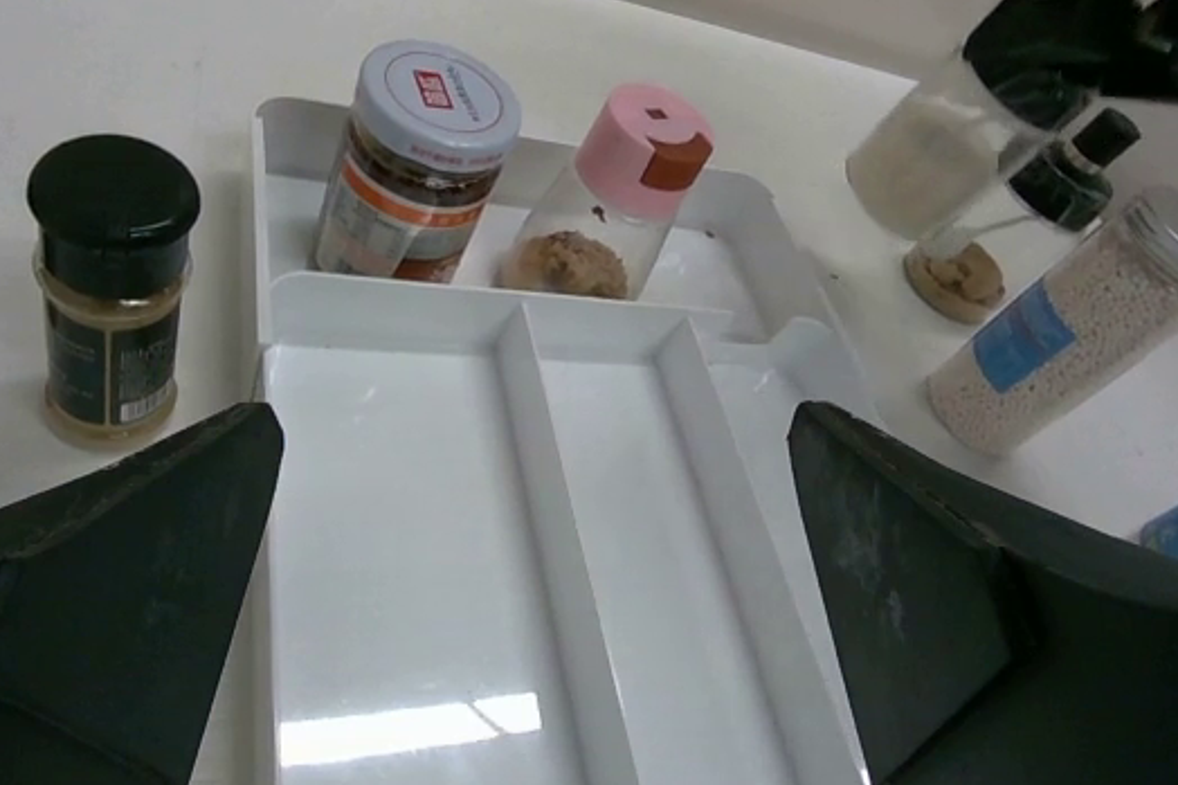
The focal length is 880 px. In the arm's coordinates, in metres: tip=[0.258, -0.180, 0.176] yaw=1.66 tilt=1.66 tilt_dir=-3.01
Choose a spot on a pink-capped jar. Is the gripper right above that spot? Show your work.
Pink-capped jar: at (587, 244)
Spot straight below the gripper: (324, 742)
Error right in the picture ~ 0.061 m
Error up in the picture ~ 0.186 m
Picture right, in the arm's axes = (cos(yaw), sin(yaw)) = (cos(1.66), sin(1.66)) = (-0.089, 0.996)
Picture up, in the arm's axes = (-sin(yaw), cos(yaw)) = (-0.996, -0.089)
Move = error right * picture right + error up * picture up = 0.061 * (-0.089, 0.996) + 0.186 * (-0.996, -0.089) = (-0.191, 0.044) m
Goal = tip + move = (0.258, -0.180) + (-0.191, 0.044) = (0.067, -0.136) m
Length of the move = sqrt((-0.191)**2 + 0.044**2) = 0.196 m
Lined up (within 0.02 m)? 0.196 >= 0.02, so no
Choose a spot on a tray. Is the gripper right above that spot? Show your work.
Tray: at (547, 637)
Spot straight below the gripper: (324, 742)
Error right in the picture ~ 0.068 m
Error up in the picture ~ 0.044 m
Picture right, in the arm's axes = (cos(yaw), sin(yaw)) = (cos(1.66), sin(1.66)) = (-0.089, 0.996)
Picture up, in the arm's axes = (-sin(yaw), cos(yaw)) = (-0.996, -0.089)
Move = error right * picture right + error up * picture up = 0.068 * (-0.089, 0.996) + 0.044 * (-0.996, -0.089) = (-0.050, 0.064) m
Goal = tip + move = (0.258, -0.180) + (-0.050, 0.064) = (0.208, -0.116) m
Length of the move = sqrt((-0.050)**2 + 0.064**2) = 0.081 m
Lined up (within 0.02 m)? 0.081 >= 0.02, so no
